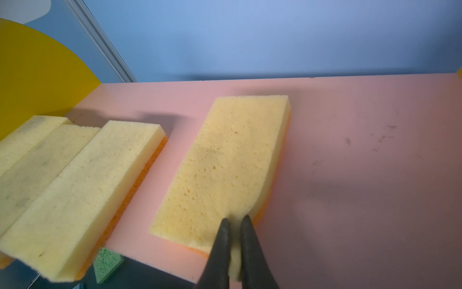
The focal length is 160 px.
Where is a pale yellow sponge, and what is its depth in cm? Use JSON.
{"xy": [220, 186], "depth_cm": 10.9}
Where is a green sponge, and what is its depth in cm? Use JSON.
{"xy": [108, 261], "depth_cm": 47.6}
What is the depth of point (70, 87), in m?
0.26
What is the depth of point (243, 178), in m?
0.11
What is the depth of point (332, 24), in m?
0.25
